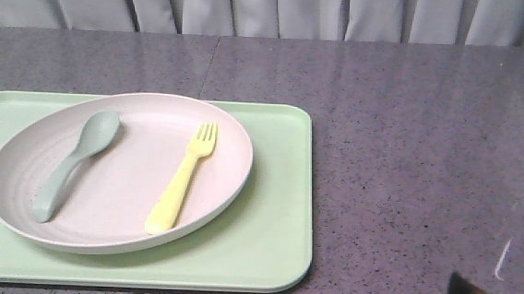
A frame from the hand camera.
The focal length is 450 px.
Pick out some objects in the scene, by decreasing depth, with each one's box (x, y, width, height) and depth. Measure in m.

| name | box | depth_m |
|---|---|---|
| gray-green spoon | [32, 111, 88, 112] | 0.464 |
| pink plate | [0, 93, 253, 161] | 0.402 |
| yellow fork | [145, 123, 74, 111] | 0.379 |

